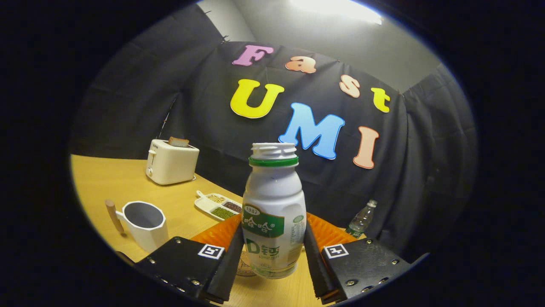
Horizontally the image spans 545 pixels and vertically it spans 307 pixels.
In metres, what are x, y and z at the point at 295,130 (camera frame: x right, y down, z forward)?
(0.105, -0.173, 0.722)

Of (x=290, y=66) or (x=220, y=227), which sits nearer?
(x=220, y=227)

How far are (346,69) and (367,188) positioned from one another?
992 mm

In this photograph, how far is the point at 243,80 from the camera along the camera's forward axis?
753 millimetres

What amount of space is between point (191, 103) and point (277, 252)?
3.338 feet

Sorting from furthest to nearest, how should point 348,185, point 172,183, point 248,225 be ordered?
point 348,185 → point 172,183 → point 248,225

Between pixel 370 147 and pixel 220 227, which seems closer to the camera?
pixel 220 227

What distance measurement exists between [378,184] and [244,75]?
3.882ft

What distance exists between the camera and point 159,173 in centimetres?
33.3

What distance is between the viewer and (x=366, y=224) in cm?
28.9

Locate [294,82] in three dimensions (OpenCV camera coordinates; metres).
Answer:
(0.119, -0.550, 0.743)

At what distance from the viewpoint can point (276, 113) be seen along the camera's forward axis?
73.1 cm

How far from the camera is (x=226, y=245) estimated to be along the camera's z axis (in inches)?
3.01

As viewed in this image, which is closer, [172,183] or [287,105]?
[172,183]

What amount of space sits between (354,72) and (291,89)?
58.4 cm

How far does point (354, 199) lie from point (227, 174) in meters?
0.736

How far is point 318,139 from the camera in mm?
718

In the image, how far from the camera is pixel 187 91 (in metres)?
0.760

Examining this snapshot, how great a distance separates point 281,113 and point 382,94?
2.757 feet

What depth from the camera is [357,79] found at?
28.95 inches

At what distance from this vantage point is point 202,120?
744 millimetres

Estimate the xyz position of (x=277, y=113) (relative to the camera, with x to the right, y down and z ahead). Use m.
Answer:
(0.011, -0.286, 0.731)

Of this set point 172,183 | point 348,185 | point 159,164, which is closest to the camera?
point 159,164
